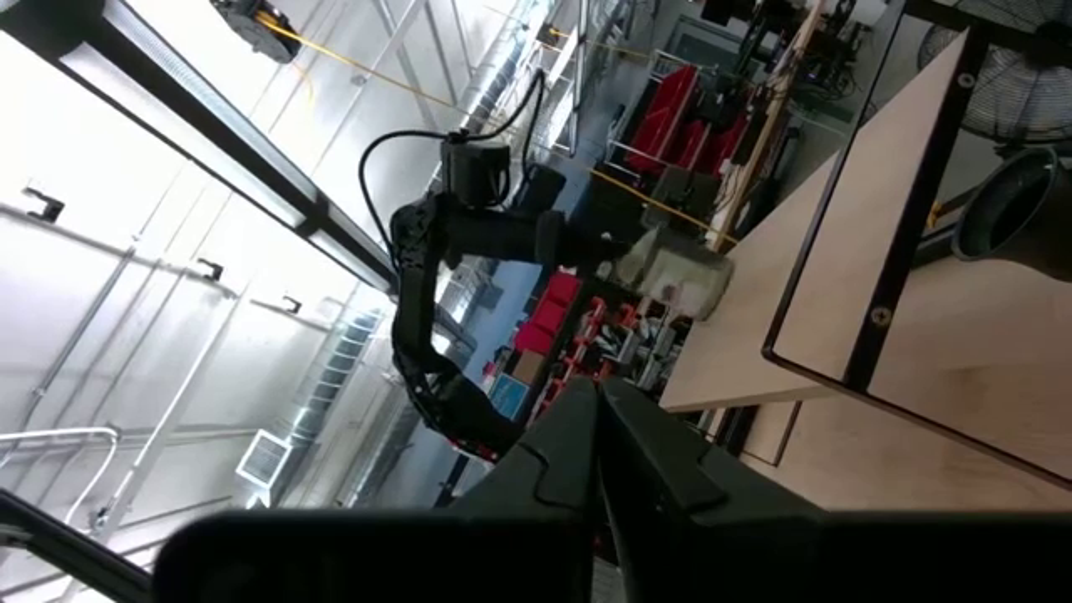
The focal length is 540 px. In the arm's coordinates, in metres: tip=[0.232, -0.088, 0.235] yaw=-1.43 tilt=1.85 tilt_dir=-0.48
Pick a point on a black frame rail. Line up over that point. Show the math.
Black frame rail: pixel (984, 34)
Where the gripper would land: right of the image
Error right in the image: about 0.264 m, after correcting for the viewing angle (in raw pixels, the point is left of the landing spot)
Error up in the image: about 0.101 m
Image right, in the arm's axes = (cos(yaw), sin(yaw)) = (cos(-1.43), sin(-1.43)) = (0.140, -0.990)
Image up, in the arm's axes = (-sin(yaw), cos(yaw)) = (0.990, 0.140)
Move = error right * image right + error up * image up = 0.264 * (0.140, -0.990) + 0.101 * (0.990, 0.140) = (0.137, -0.247) m
Goal = tip + move = (0.232, -0.088) + (0.137, -0.247) = (0.369, -0.335) m
Distance to move = sqrt(0.137^2 + (-0.247)^2) = 0.282 m
Lined up before moving (within 0.02 m)? 0.282 >= 0.02, so no
